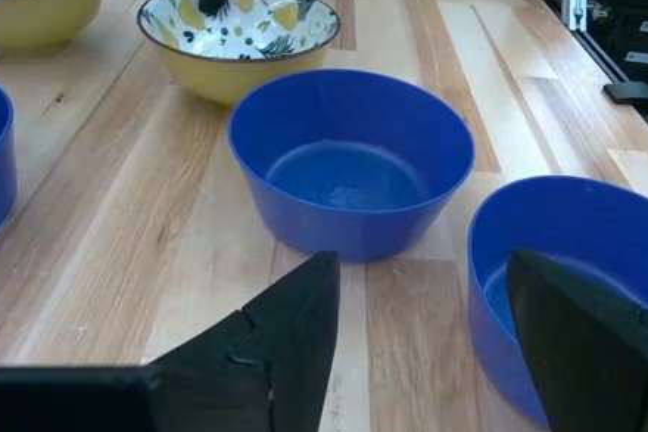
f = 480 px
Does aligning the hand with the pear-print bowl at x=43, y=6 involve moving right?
no
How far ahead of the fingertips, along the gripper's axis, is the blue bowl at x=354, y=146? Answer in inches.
Close to 7.5 inches.
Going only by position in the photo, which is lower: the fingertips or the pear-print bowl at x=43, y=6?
The fingertips are lower in the photo.
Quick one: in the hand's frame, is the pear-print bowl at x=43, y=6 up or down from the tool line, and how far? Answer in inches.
The gripper should go 2.5 inches up.
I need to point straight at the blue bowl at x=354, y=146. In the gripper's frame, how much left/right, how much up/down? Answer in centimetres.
Move 3.0 centimetres to the left and 2.0 centimetres down.
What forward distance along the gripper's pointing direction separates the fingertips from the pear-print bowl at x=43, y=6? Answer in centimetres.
22.3 centimetres from the fingertips.
